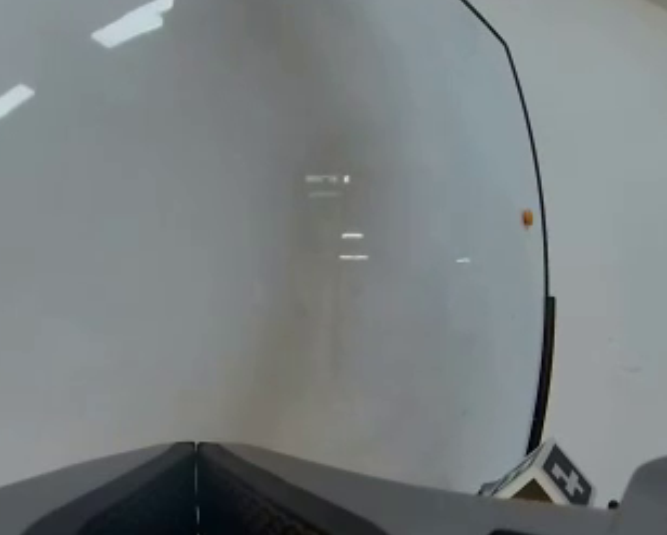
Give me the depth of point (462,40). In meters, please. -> 0.480
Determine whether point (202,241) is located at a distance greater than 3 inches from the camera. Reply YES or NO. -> YES.
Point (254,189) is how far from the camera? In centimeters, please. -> 22.4
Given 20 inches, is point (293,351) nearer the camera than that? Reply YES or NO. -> YES.
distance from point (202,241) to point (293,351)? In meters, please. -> 0.106
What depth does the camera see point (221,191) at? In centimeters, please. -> 20.7
